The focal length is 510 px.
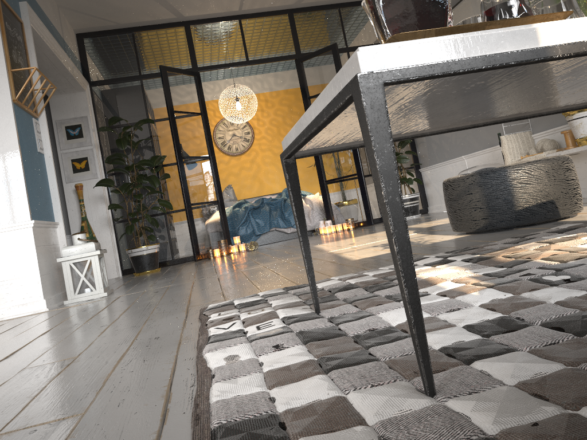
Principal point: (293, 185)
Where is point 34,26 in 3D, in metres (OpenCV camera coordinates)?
(-2.14, -1.32, 4.19)

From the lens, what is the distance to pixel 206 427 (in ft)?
2.40

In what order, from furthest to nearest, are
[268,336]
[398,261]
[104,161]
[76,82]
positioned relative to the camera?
[104,161], [76,82], [268,336], [398,261]

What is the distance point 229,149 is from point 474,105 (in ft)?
26.4

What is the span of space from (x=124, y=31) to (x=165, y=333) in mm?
5493

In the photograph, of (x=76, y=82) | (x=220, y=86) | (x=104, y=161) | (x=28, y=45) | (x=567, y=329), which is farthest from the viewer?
(x=220, y=86)

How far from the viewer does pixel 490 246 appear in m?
2.06

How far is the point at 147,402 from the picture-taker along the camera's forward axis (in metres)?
0.94

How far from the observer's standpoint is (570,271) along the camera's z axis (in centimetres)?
128

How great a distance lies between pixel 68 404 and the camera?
104 centimetres

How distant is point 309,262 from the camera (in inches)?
54.1

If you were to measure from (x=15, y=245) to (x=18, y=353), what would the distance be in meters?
1.68

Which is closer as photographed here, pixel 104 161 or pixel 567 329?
pixel 567 329

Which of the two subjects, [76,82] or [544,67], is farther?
[76,82]

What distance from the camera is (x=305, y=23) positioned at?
6.73m

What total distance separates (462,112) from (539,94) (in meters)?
0.17

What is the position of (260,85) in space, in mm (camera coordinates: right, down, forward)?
(-603, -1824, 9272)

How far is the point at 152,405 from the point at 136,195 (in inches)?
184

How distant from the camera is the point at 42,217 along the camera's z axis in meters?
3.57

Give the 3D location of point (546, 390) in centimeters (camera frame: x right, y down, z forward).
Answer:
(32, 26, 64)

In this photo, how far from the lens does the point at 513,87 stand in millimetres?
1003

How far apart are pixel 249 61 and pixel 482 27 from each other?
5.97 metres

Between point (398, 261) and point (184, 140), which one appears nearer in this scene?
point (398, 261)
